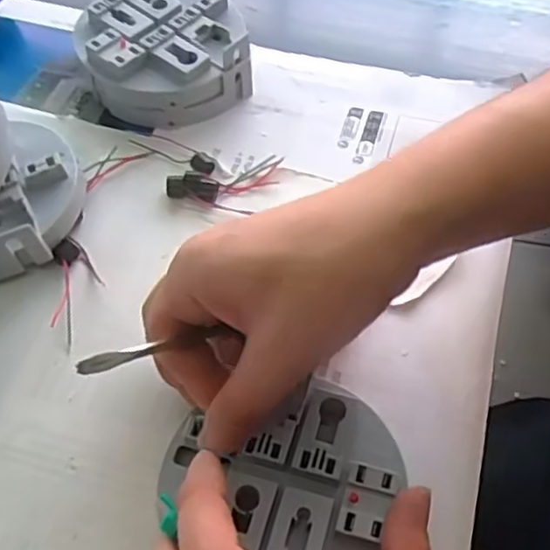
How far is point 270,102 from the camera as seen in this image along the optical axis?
0.44 metres

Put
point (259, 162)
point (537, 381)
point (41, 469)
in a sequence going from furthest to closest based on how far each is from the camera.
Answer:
1. point (537, 381)
2. point (259, 162)
3. point (41, 469)

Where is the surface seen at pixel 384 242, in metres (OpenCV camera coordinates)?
(0.040, -0.012, 0.247)

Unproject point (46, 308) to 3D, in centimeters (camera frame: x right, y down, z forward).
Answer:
(-11.5, 1.7, 34.8)

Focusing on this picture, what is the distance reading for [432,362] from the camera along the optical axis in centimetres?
33.1

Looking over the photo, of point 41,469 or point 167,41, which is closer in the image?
point 41,469

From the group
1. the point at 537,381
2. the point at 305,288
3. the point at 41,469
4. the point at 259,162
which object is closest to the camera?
the point at 305,288

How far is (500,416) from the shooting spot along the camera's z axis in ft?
1.56

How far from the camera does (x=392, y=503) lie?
10.60 inches

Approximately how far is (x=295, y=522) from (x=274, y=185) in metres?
0.20

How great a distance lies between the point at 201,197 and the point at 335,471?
0.18 metres

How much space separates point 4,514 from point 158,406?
7.7 centimetres

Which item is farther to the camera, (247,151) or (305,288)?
(247,151)

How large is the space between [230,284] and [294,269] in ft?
0.08

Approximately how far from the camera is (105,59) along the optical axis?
40.4cm

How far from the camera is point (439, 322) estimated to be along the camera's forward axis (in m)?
0.34

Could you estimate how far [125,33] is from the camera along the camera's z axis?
418 millimetres

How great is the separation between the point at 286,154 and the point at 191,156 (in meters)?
0.06

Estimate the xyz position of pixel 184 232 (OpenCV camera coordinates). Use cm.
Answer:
(-4.9, -2.4, 37.8)

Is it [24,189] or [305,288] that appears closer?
[305,288]

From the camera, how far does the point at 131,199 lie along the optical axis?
392 mm

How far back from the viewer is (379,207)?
0.810ft

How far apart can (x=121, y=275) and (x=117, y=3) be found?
0.18 m
